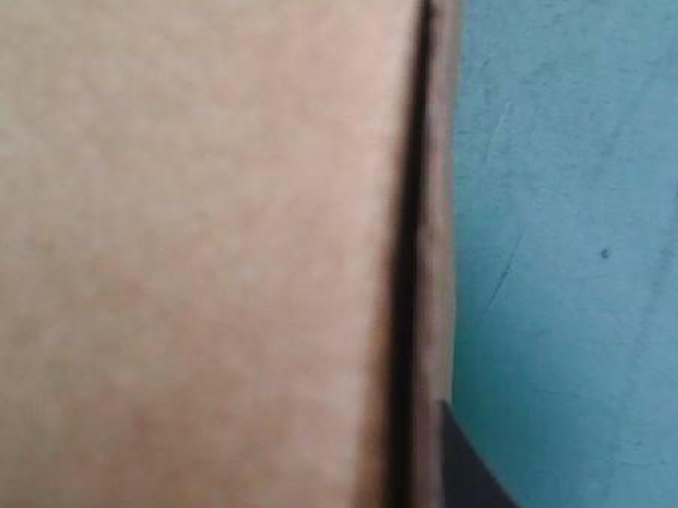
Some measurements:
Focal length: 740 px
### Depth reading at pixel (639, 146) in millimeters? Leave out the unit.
270

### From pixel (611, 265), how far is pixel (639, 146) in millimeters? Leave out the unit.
45

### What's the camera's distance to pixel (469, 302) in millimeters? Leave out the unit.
278

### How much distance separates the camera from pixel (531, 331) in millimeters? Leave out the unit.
272

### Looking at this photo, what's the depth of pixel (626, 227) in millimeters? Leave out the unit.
269

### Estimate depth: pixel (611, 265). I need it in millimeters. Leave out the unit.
269

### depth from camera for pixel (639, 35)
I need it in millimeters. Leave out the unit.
274

